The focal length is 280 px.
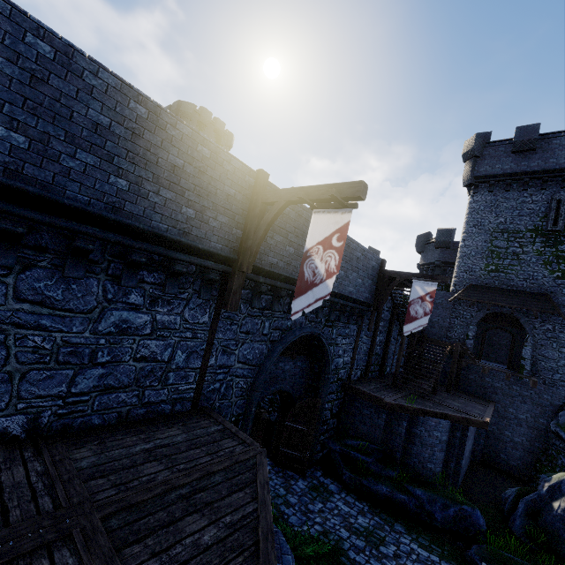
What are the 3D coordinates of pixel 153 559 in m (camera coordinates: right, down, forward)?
(-1.69, 3.62, 3.69)

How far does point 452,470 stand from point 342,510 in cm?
684

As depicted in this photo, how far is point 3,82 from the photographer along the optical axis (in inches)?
162

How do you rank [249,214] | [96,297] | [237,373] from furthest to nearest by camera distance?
[237,373] > [249,214] > [96,297]

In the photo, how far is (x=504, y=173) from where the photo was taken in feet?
68.9

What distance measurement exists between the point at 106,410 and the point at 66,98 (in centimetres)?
612

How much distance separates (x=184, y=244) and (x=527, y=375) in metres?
22.7

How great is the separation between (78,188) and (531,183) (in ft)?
88.2

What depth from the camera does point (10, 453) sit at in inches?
193

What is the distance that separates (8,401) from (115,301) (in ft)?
7.82

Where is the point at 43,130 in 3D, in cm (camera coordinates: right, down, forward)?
(-382, -244, 452)

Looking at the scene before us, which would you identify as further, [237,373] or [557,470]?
[557,470]

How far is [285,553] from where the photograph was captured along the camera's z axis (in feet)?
14.9

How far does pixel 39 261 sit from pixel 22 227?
2.41 ft

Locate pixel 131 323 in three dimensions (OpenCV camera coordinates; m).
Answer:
(-3.44, 0.94, 6.45)

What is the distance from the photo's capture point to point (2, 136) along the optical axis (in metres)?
4.19

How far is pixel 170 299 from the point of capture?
7082mm

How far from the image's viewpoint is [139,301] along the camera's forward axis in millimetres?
6504

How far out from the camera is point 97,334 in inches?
234

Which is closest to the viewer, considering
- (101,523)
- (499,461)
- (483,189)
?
(101,523)

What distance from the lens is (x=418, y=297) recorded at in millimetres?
13773

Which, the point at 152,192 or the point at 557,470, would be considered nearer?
the point at 152,192

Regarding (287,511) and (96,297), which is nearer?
(96,297)
